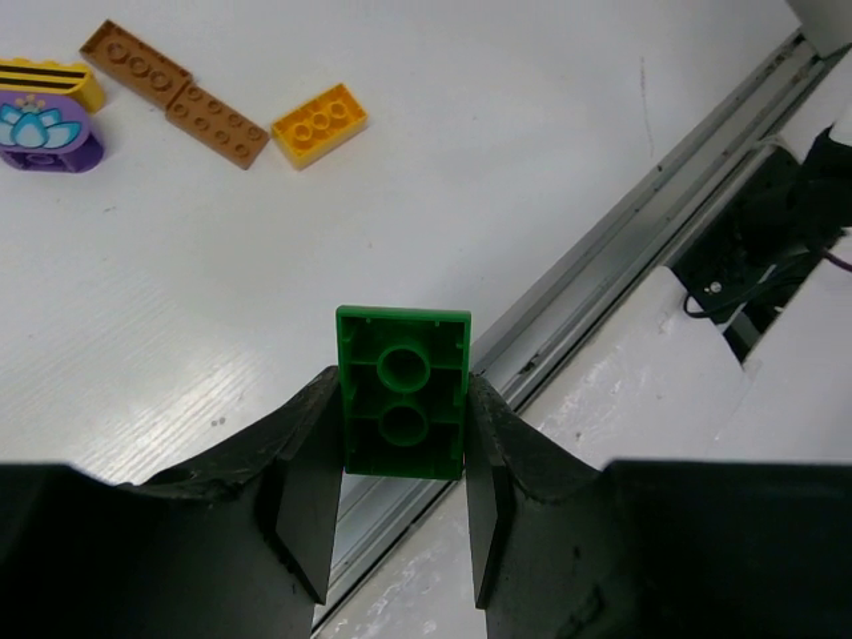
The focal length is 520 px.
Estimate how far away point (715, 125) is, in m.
0.528
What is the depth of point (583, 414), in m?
0.425
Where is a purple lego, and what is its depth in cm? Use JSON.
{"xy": [45, 129], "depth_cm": 31.4}
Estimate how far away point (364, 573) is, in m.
0.371
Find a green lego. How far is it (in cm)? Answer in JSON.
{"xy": [404, 358], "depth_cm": 13.6}
